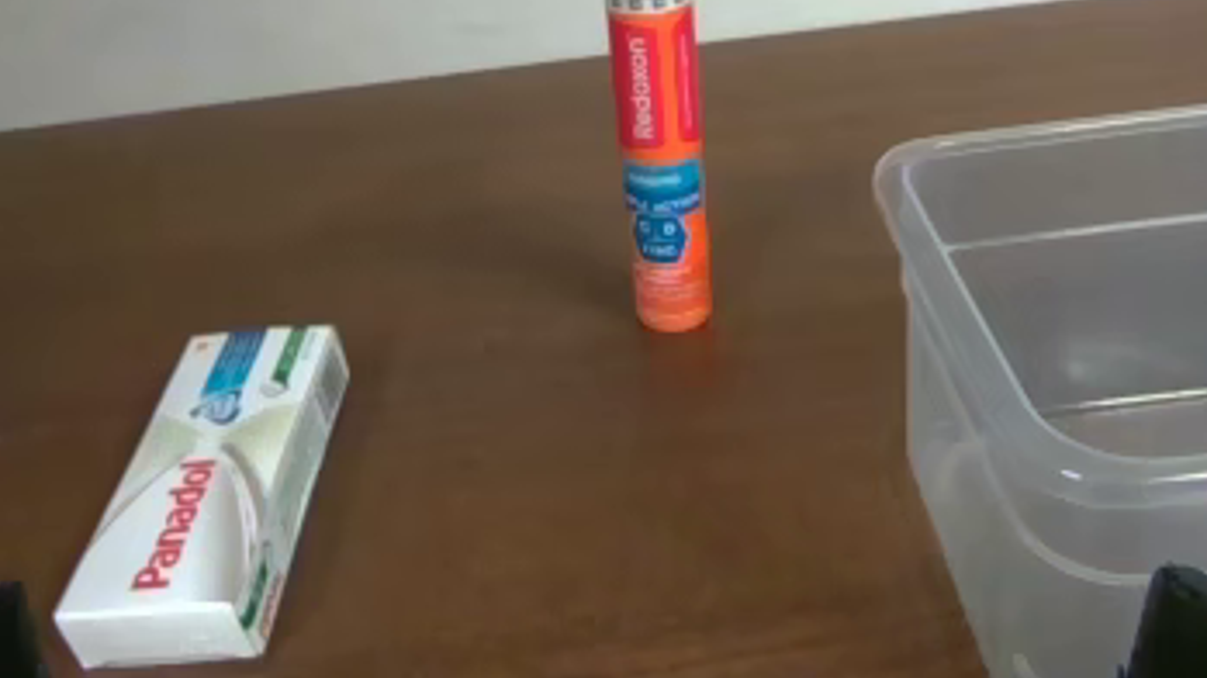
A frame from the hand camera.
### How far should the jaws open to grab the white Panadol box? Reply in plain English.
Probably around 5.4 centimetres.

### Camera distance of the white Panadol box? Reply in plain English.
Somewhere near 30.1 centimetres.

